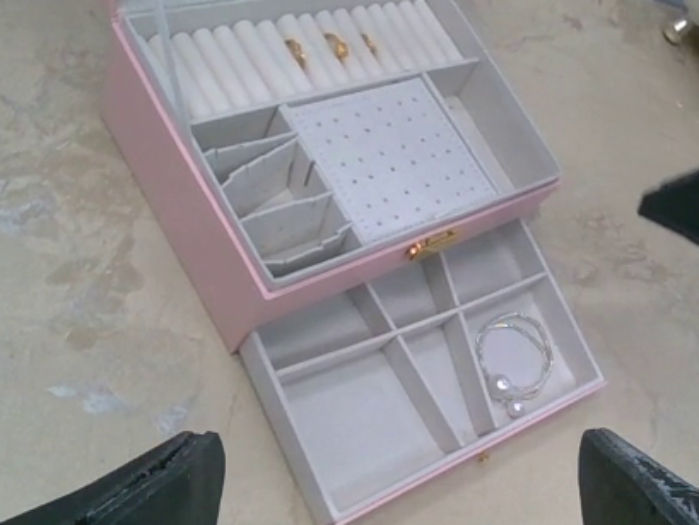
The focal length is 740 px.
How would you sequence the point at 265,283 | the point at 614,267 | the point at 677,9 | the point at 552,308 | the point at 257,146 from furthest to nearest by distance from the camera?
the point at 677,9, the point at 614,267, the point at 552,308, the point at 257,146, the point at 265,283

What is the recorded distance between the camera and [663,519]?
8.9 centimetres

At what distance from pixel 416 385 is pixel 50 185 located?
237mm

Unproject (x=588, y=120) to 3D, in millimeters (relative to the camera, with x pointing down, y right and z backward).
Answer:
(-126, 214, -646)

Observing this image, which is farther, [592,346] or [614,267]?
[614,267]

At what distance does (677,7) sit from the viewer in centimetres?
80.1

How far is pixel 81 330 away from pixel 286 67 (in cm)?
18.9

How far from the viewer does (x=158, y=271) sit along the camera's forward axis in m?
0.436

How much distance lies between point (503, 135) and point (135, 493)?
438mm

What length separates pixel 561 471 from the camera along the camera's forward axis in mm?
471

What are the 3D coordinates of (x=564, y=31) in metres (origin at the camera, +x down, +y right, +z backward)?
(-0.217, 0.204, -0.691)

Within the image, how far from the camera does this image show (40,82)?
464 millimetres

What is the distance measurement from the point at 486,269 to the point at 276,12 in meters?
0.213

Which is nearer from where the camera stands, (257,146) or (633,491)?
(633,491)

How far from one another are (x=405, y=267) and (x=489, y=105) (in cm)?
12.8

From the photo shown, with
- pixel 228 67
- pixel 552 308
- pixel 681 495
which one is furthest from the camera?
pixel 552 308

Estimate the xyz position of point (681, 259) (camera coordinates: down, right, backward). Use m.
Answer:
(-0.004, 0.288, -0.612)

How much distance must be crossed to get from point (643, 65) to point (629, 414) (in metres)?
0.380

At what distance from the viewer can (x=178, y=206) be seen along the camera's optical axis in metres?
0.413

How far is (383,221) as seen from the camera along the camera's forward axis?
415 millimetres

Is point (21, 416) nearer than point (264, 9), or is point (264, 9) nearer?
point (21, 416)

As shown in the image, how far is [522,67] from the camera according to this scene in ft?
2.109

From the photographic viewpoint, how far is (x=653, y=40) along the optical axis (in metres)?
0.747
